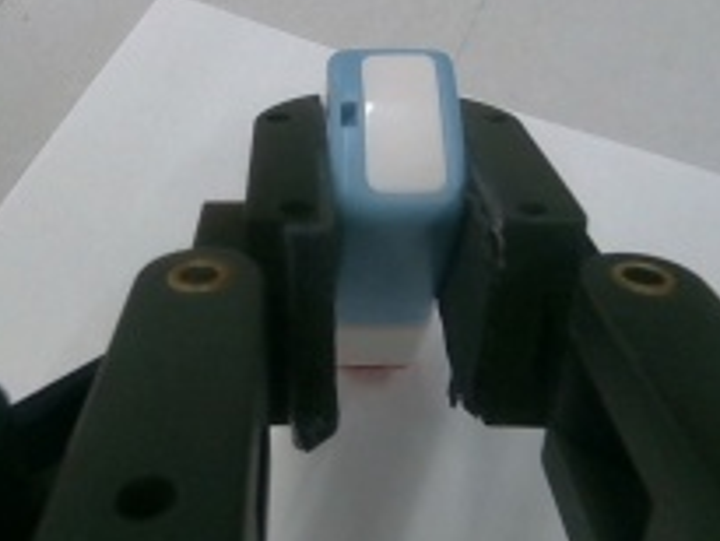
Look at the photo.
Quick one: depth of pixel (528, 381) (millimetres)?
About 90 millimetres from the camera.
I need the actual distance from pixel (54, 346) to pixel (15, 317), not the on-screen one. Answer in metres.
The distance is about 0.008 metres.
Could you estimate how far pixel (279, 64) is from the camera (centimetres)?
I'd estimate 14.8 centimetres.
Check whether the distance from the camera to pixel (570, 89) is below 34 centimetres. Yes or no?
yes
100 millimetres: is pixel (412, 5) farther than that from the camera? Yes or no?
yes
